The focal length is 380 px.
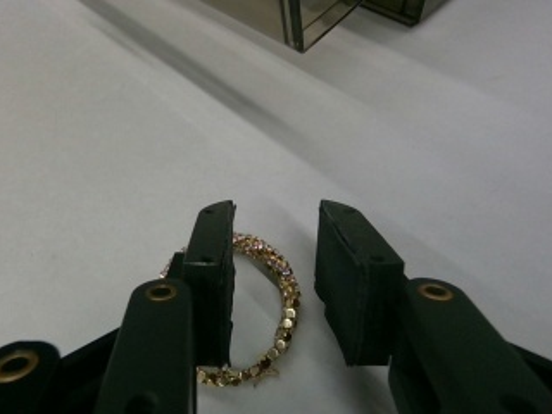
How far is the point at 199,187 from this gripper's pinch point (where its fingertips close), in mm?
40

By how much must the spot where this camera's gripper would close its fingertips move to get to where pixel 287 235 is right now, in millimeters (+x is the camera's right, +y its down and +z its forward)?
(4, 3, 12)

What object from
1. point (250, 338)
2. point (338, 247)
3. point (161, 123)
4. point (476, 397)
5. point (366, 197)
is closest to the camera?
point (476, 397)

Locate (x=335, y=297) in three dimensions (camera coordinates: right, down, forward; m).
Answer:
(0.013, 0.020, 0.083)

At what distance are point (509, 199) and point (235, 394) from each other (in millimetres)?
104

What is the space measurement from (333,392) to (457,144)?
9.5 centimetres

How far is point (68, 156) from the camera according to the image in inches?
5.93

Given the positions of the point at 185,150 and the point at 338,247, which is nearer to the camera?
the point at 338,247

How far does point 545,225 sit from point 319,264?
0.07 metres

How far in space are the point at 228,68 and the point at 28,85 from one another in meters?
0.10

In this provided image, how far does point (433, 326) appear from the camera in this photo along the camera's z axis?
61 mm

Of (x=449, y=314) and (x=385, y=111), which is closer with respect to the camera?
(x=449, y=314)

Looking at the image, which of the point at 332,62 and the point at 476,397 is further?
the point at 332,62

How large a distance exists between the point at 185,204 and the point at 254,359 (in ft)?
0.19

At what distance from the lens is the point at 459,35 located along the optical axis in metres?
0.17

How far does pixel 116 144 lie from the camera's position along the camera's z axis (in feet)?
0.50

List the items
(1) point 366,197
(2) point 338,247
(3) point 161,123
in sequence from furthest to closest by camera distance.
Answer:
(3) point 161,123
(1) point 366,197
(2) point 338,247

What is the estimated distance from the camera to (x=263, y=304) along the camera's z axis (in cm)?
11.4

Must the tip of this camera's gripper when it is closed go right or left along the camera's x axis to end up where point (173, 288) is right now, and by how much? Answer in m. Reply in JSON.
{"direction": "left", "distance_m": 0.018}

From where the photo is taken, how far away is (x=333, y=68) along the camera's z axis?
164 mm

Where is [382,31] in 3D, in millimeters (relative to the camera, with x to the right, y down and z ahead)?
(48, -79, 174)

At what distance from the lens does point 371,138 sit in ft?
0.47

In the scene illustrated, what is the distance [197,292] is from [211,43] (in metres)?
0.15

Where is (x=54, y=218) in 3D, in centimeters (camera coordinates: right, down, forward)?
(-8.4, 0.4, 13.5)

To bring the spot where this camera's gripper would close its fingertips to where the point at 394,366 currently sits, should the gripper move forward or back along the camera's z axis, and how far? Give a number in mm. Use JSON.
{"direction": "back", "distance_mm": 40}

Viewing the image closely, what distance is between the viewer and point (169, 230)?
12.9 cm

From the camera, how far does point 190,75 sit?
170 mm
